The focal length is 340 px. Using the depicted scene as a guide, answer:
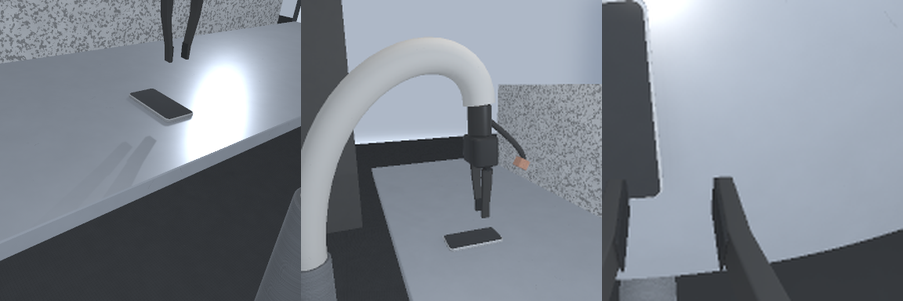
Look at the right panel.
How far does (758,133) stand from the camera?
244 millimetres

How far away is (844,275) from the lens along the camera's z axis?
688 mm

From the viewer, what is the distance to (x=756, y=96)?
0.23 meters

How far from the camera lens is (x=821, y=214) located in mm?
316
